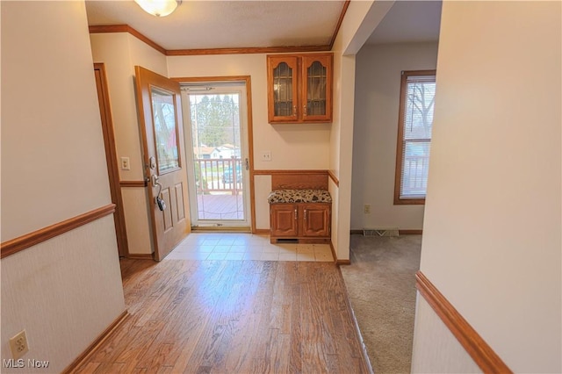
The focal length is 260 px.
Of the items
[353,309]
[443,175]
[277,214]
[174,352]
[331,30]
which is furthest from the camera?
[277,214]

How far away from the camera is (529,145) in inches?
21.2

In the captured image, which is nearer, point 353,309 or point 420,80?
point 353,309

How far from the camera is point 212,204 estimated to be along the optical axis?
3898mm

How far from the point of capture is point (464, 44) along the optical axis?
731 millimetres

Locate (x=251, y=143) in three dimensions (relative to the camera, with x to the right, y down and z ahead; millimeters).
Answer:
(-385, -569, 3449)

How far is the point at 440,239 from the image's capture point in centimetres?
87

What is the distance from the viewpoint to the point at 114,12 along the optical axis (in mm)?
2234

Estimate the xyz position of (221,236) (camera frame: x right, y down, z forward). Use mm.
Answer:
(-802, 672, 3568)

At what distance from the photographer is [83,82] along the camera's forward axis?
5.20 ft

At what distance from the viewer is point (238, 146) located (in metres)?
3.62

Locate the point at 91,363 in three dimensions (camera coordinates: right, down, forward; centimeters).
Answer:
(-113, 105, 157)

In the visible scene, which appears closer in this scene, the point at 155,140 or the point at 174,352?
the point at 174,352

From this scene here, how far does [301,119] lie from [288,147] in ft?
1.46

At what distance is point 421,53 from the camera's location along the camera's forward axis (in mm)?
3117

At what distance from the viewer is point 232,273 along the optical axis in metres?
2.58

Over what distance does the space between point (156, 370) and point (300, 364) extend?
831mm

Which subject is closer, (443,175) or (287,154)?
(443,175)

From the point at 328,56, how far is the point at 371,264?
230 centimetres

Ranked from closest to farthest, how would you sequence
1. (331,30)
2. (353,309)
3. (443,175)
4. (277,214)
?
(443,175) < (353,309) < (331,30) < (277,214)

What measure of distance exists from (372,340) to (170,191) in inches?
102

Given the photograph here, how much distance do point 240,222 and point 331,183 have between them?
4.87 ft

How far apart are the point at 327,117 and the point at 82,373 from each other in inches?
117
